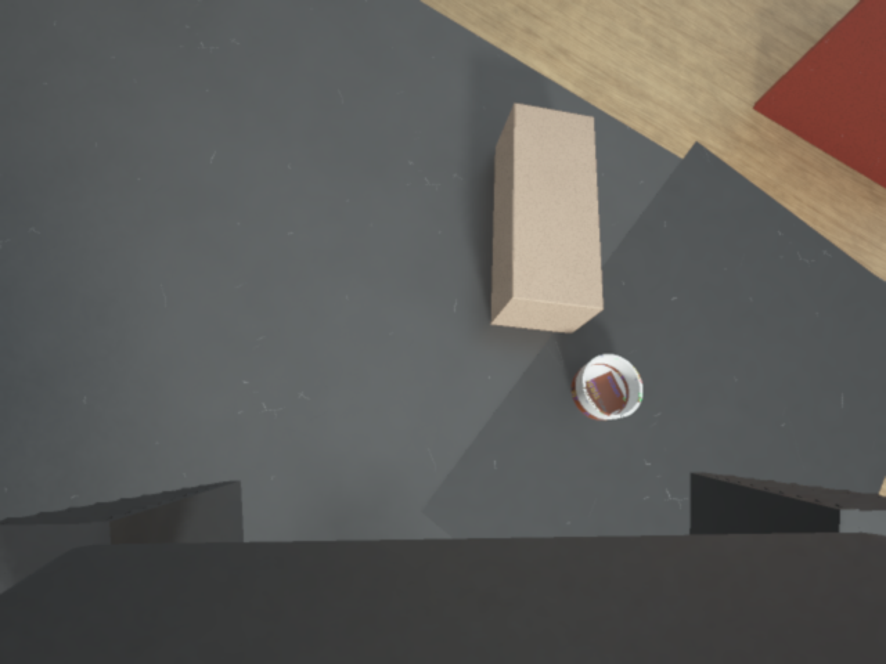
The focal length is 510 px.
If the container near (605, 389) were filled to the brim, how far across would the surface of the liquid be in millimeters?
About 41 mm
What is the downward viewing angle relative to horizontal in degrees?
About 69 degrees
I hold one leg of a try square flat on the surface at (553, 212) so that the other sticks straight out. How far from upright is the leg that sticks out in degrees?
About 0 degrees
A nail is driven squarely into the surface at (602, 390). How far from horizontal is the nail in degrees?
About 90 degrees
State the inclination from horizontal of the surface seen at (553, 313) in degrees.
About 90 degrees
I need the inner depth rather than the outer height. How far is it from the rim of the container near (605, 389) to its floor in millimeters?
About 18 mm
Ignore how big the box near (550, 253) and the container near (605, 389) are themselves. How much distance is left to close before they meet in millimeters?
About 26 mm
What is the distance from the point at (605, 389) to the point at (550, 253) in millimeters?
About 110 mm
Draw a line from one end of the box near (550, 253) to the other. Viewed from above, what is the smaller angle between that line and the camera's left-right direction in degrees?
About 87 degrees
